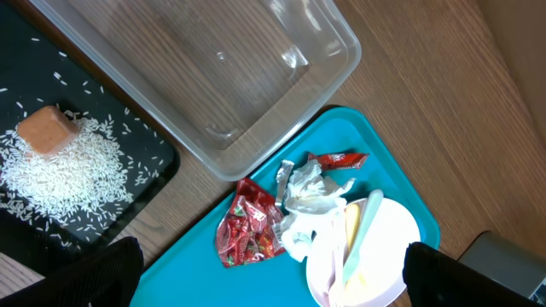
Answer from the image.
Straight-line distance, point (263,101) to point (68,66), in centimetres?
Straight line: 21cm.

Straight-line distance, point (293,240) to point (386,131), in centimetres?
Straight line: 20cm.

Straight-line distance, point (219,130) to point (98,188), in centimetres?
Straight line: 15cm.

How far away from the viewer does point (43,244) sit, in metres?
Close to 0.30m.

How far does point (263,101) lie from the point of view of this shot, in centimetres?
35cm or so.

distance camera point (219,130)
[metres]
Around 0.34m.

